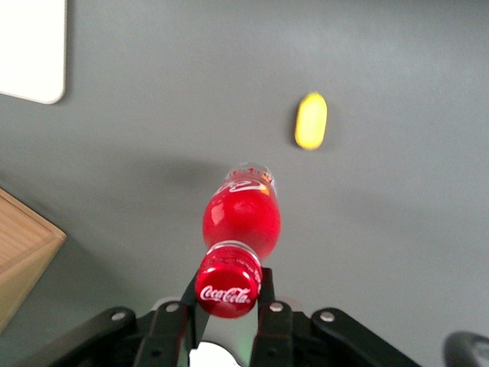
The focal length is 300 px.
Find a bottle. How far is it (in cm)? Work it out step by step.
Pixel: (241, 214)
Edge pixels: (203, 236), (275, 244)
Size in the image = √((275 - 203)² + (244 - 236)²) = 72 px
True size ≈ 4.3 cm
Distance from the camera = focal length × true size / size in the image = 300 × 4.3 / 72 = 17.9 cm
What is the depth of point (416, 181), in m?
0.527
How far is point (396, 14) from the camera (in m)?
0.448
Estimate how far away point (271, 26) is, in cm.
46.0
